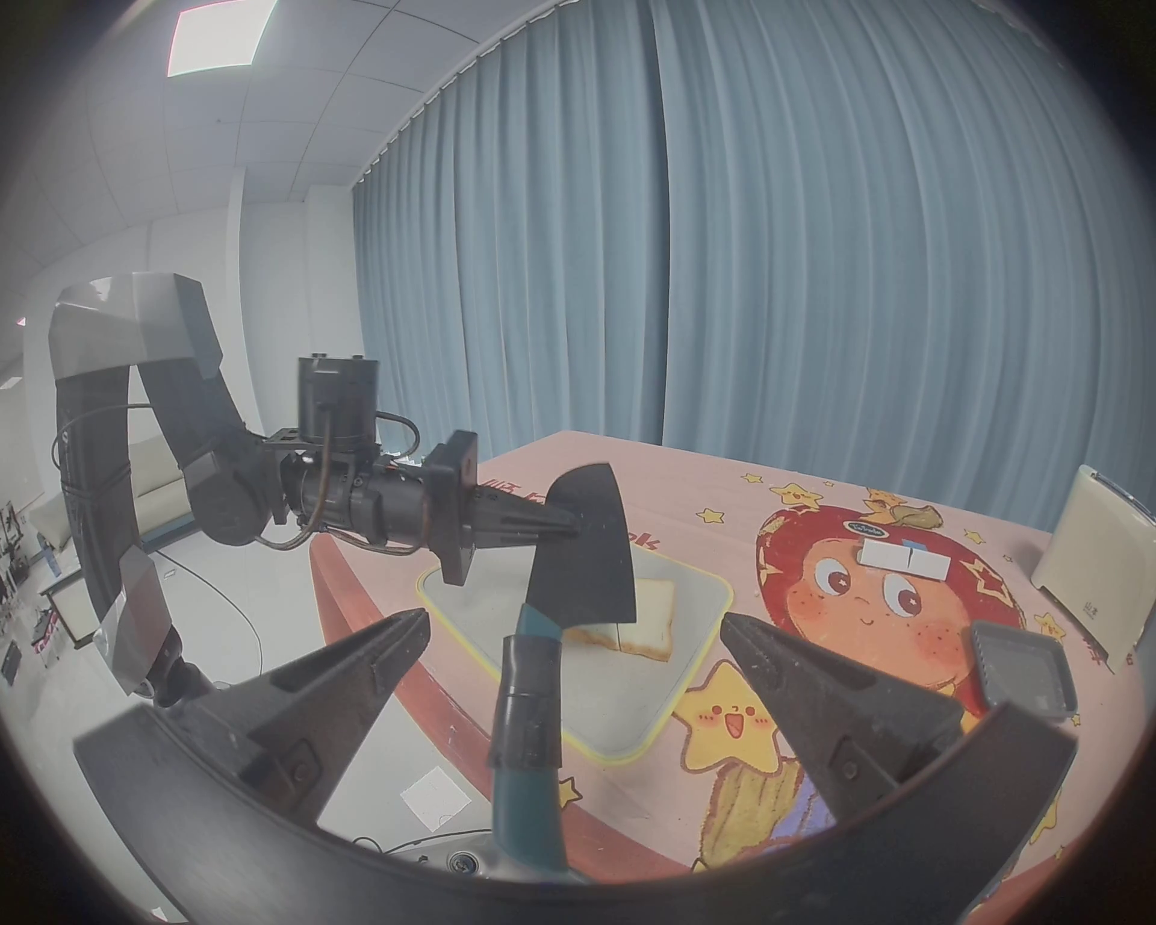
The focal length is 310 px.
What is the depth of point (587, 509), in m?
0.226
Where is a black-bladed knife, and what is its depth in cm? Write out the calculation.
Location: (583, 541)
Endpoints: (536, 550), (629, 541)
Apparent size = sqrt((629 - 536)**2 + (550 - 541)**2) = 93 px
Actual size ~ 6.1 cm
Depth = focal length * actual size / apparent size = 310 * 6.1 / 93 = 20.3 cm
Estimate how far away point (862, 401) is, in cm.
71.9
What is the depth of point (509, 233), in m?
1.268
